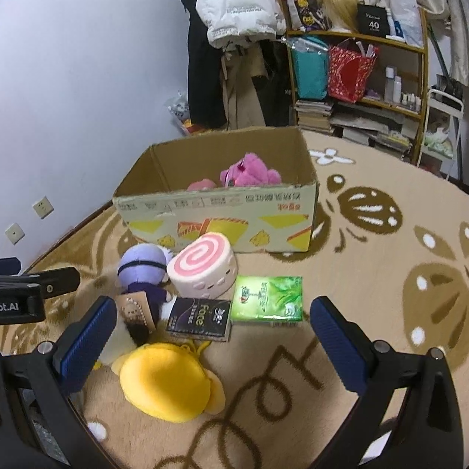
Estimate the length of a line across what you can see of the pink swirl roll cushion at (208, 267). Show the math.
Actual size: about 7.6 cm
Edges: (174, 286), (234, 253)
Size in pixels = sqrt((234 - 174)^2 + (286 - 253)^2) = 68 px
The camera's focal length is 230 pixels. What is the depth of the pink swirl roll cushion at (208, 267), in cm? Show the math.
Distance from the camera = focal length * actual size / size in pixels = 230 * 7.6 / 68 = 25.7 cm
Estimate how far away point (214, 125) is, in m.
1.132
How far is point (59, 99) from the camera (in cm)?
74.8
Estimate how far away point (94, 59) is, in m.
0.759
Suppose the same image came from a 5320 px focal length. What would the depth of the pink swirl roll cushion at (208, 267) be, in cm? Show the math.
Distance from the camera = focal length * actual size / size in pixels = 5320 * 7.6 / 68 = 594.6 cm
